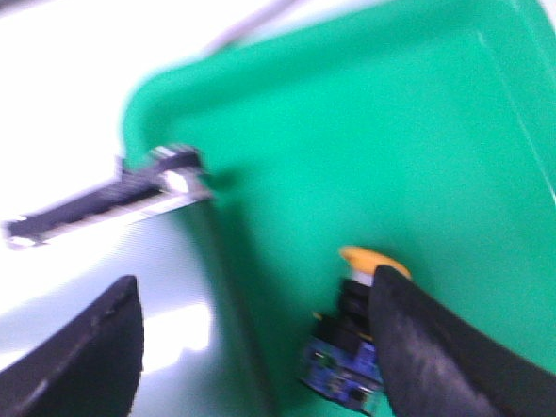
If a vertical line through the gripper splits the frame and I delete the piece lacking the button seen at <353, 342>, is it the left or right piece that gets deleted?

left

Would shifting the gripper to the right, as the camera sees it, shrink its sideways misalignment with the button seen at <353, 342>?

yes

